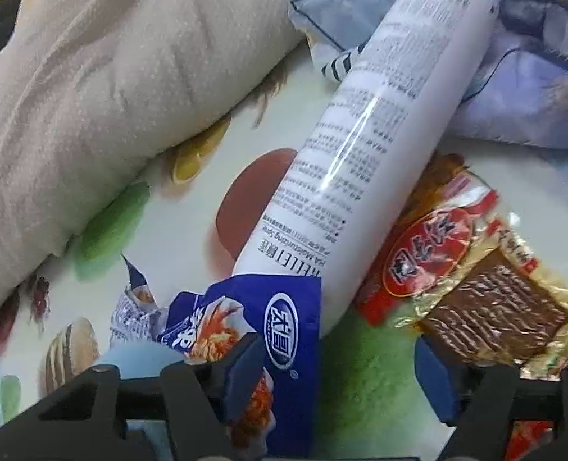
point (239,142) range from camera - 32.3 centimetres
distance camera to the fruit-printed bed sheet at (368,387) - 19.1 centimetres
sensor-to-crinkled blue foil snack bag at (278,336) distance - 17.5 centimetres
extra camera distance point (131,238) compared to the white cylindrical spray bottle at (385,128) - 16.6 centimetres
depth of point (81,56) - 31.1 centimetres
depth difference (point (46,302) farther than point (400,168)) - 19.3 centimetres
